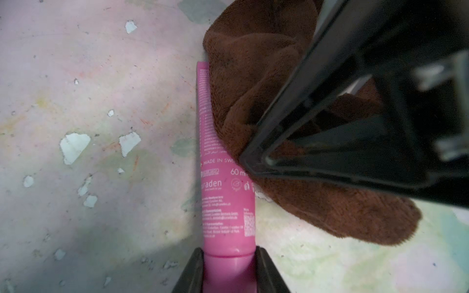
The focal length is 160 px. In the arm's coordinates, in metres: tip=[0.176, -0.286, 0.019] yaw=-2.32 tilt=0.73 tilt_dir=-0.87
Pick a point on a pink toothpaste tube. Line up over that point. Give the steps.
Pink toothpaste tube: pixel (225, 193)
Going straight down, the gripper lands at: (229, 249)
Error right in the image ≈ -0.004 m
Error up in the image ≈ 0.029 m
Image right, in the arm's axes = (cos(yaw), sin(yaw)) = (cos(-2.32), sin(-2.32)) = (-0.681, -0.732)
Image up, in the arm's axes = (-sin(yaw), cos(yaw)) = (0.732, -0.681)
Move = error right · image right + error up · image up = -0.004 · (-0.681, -0.732) + 0.029 · (0.732, -0.681) = (0.024, -0.017) m
New position = tip + move = (0.176, -0.286) + (0.024, -0.017) = (0.200, -0.303) m
Length of the move = √(0.024² + (-0.017)²) = 0.029 m
Lined up already (within 0.02 m)? 0.029 ≥ 0.02, so no
